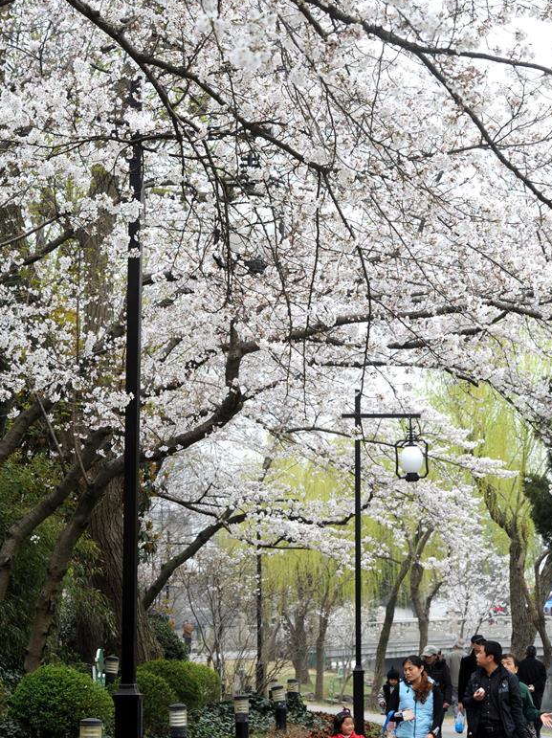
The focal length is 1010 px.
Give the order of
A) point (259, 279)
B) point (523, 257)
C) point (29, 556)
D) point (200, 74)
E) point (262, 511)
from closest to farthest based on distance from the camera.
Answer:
1. point (200, 74)
2. point (259, 279)
3. point (523, 257)
4. point (29, 556)
5. point (262, 511)

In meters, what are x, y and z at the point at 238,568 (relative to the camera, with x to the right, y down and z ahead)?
(-1.12, 5.98, 30.20)

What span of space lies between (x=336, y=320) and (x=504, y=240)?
7.11 ft

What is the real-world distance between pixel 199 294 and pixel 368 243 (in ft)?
7.45

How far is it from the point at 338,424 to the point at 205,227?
7.76m

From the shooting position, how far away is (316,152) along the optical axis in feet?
17.4

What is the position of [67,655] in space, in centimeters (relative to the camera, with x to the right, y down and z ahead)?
(-357, 490, 1722)

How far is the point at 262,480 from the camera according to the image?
21.1 metres

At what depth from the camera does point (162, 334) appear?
13430 millimetres

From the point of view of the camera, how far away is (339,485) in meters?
29.6

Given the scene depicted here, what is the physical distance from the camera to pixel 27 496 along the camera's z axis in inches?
602

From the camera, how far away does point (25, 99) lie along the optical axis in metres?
9.86

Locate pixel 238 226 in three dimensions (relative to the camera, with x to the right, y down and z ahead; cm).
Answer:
(-29, -113, 796)

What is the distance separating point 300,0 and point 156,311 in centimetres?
818

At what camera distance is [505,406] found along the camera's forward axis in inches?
1161

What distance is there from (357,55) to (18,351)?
7373mm

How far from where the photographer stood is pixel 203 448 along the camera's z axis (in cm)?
2281

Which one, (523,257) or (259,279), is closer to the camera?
(259,279)

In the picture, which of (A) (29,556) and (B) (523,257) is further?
(A) (29,556)

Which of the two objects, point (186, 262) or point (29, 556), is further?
point (29, 556)

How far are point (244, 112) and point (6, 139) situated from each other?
3.82 m

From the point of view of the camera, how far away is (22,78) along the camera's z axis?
10.8 meters

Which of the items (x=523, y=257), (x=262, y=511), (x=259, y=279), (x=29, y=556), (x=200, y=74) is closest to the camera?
(x=200, y=74)
